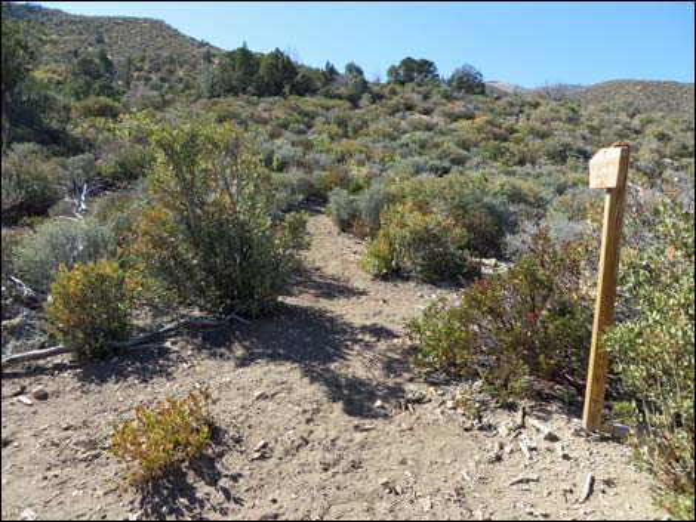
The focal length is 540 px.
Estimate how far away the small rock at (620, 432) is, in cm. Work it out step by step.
Endpoints: (609, 431), (629, 431)
Actual size ≈ 12.5 cm
Apparent size = 629 − 609 = 20 px
Distance from the camera = focal length × actual size / apparent size = 540 × 12.5 / 20 = 337.5 cm
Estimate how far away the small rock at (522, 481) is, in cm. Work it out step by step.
Endpoints: (508, 482), (539, 477)
Actual size ≈ 17.6 cm
Apparent size = √((539 − 508)² + (482 − 477)²) = 31 px
Distance from the camera = focal length × actual size / apparent size = 540 × 17.6 / 31 = 306.6 cm
